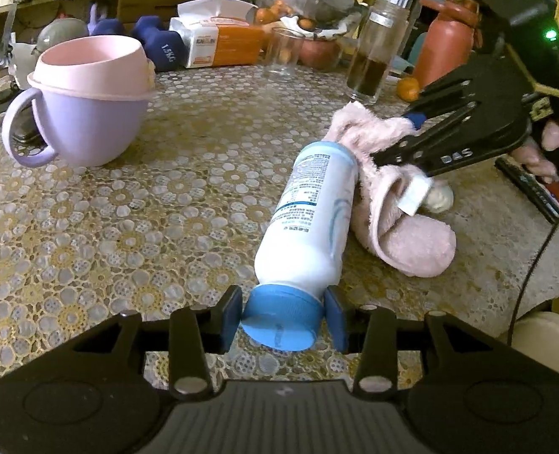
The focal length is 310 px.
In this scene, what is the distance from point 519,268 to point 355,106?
0.261 m

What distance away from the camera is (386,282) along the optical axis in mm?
225

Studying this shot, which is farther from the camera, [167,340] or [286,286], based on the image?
[286,286]

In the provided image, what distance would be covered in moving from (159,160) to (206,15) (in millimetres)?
296

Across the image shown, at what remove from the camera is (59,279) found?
16.0 centimetres

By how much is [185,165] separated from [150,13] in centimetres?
146.0

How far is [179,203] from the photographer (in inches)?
9.09

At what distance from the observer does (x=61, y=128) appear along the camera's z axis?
0.573 ft

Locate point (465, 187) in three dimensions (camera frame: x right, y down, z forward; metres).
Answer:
(0.252, -0.052, 0.373)

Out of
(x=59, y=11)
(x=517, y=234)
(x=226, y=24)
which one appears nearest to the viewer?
(x=517, y=234)

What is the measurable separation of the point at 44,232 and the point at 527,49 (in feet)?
1.091

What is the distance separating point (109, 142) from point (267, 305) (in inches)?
6.77

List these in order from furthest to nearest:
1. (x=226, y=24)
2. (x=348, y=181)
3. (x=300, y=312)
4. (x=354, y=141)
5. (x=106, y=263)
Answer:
(x=226, y=24) → (x=354, y=141) → (x=348, y=181) → (x=106, y=263) → (x=300, y=312)

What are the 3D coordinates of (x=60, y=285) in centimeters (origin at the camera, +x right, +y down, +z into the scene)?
(-13.5, 3.7, 15.8)

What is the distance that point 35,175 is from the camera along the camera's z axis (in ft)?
0.688

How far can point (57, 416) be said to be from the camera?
1.57 inches

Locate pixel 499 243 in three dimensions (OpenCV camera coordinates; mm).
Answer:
(256, 21, 303)

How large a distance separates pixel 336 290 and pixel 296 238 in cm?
3.7

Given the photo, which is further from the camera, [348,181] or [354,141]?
[354,141]

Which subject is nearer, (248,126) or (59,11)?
(248,126)

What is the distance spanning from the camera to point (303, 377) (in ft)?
0.533

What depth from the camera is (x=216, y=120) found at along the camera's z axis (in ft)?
1.074

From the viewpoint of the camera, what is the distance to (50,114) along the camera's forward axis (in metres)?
0.165
